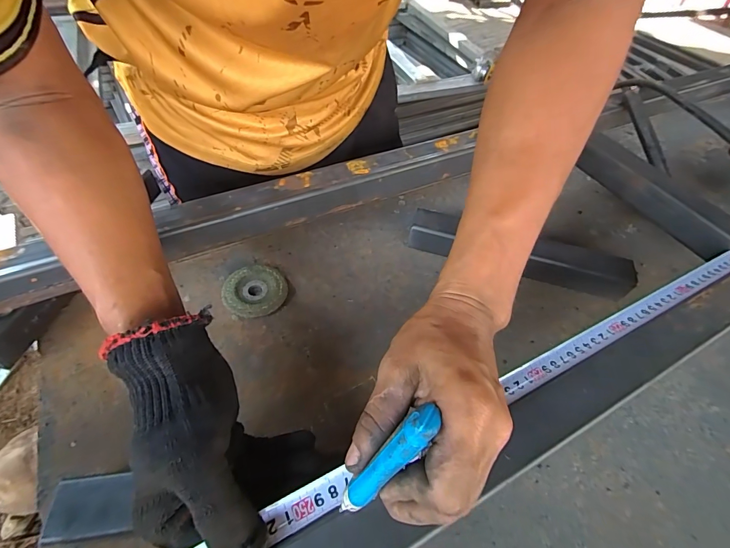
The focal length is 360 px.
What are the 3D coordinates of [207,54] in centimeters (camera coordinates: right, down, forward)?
(-12.6, -17.6, 29.3)

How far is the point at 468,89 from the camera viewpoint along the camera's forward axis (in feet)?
4.472

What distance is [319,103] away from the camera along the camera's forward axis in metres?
0.405

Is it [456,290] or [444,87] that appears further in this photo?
[444,87]

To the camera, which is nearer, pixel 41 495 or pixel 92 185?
pixel 92 185

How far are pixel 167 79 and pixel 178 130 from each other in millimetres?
83

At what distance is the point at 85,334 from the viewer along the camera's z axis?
0.369 m

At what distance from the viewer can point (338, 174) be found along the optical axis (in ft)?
1.357

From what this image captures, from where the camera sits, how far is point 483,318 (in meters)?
0.233

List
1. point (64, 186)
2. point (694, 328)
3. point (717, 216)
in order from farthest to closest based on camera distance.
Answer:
point (717, 216)
point (694, 328)
point (64, 186)

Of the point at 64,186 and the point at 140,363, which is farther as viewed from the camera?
the point at 64,186

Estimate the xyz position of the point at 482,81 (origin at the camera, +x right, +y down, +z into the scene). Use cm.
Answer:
(43.2, -70.6, 133.7)

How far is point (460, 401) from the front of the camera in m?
0.175

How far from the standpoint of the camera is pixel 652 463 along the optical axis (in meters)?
0.339

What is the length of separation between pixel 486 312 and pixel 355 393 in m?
0.177

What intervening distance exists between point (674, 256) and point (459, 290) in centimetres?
46.4

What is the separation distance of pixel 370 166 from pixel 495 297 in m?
0.251

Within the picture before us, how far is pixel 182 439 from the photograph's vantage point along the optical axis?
20.4 cm

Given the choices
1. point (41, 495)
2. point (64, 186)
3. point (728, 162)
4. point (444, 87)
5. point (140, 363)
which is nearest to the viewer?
point (140, 363)

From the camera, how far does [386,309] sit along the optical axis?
1.378 feet

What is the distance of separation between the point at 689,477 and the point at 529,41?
1.321 ft

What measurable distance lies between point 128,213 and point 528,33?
12.30 inches

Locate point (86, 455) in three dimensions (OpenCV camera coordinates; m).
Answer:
(-0.234, 0.152, 0.305)
